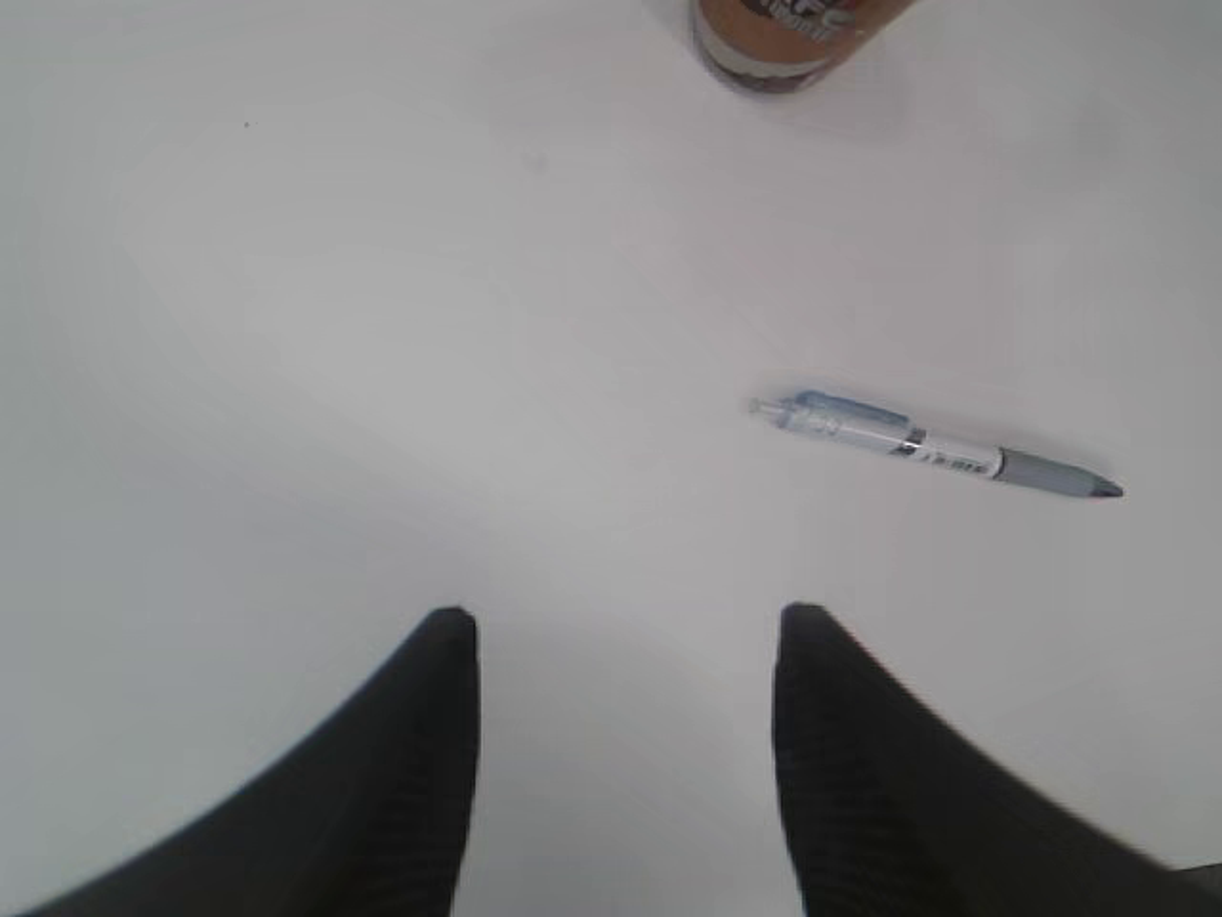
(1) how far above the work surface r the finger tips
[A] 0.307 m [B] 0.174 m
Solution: B
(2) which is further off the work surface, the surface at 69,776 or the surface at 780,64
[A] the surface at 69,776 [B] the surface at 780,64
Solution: B
